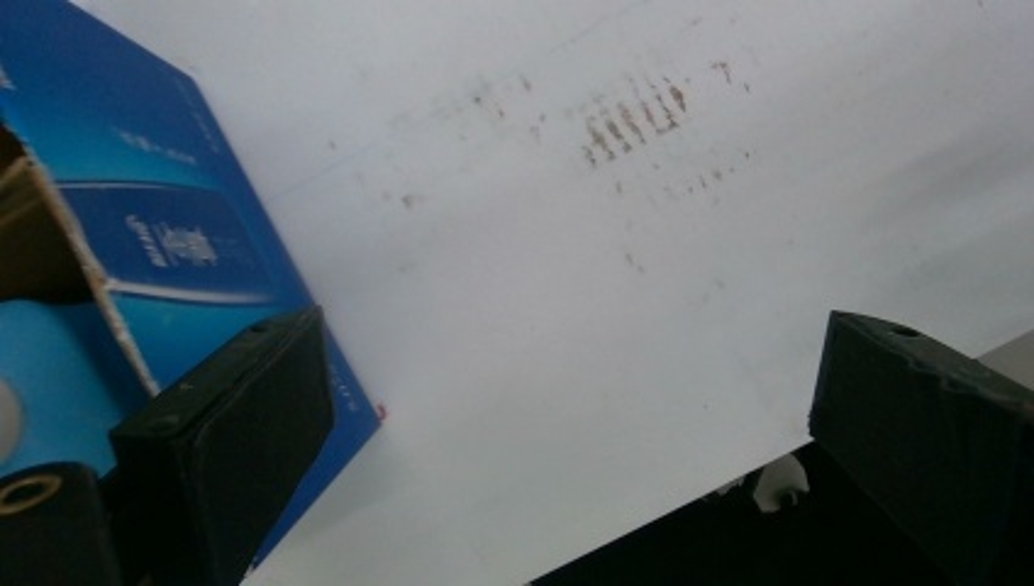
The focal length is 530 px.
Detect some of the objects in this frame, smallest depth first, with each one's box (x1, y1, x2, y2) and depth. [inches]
1. blue cardboard box: [0, 0, 378, 552], 8.0 in
2. small white object: [754, 454, 810, 513], 19.9 in

